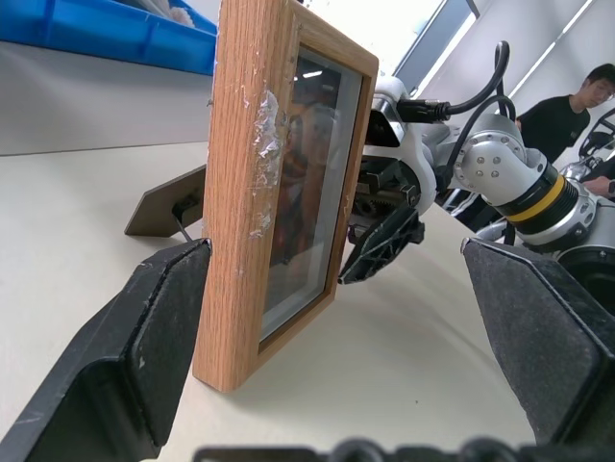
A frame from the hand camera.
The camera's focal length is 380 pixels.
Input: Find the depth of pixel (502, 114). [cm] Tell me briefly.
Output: Maybe 31.8 centimeters.
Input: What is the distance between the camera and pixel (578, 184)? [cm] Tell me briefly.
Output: 33.5 centimeters from the camera.
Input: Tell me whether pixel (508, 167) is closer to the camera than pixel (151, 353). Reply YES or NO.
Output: NO.
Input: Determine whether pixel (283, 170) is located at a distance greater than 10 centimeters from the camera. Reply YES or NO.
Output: YES.
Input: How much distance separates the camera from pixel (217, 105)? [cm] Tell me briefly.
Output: I'd estimate 15.1 centimeters.
